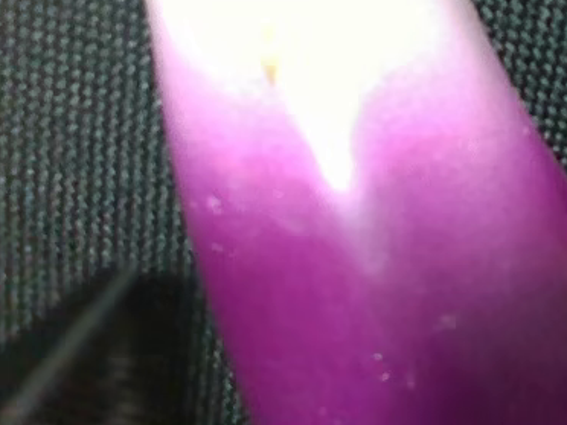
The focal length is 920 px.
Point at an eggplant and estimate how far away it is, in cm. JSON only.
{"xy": [378, 227], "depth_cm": 8.9}
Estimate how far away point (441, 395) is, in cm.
9.0
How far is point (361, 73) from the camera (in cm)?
8.8
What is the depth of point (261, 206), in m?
0.091
